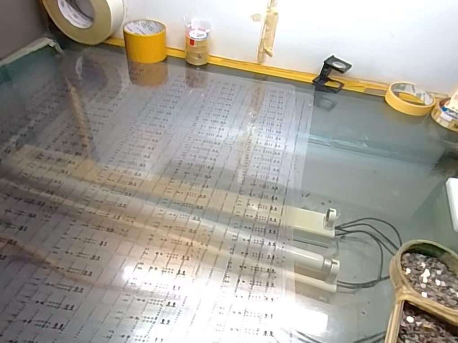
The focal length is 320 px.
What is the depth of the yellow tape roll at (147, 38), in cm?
63.2
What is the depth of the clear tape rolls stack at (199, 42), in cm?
65.4
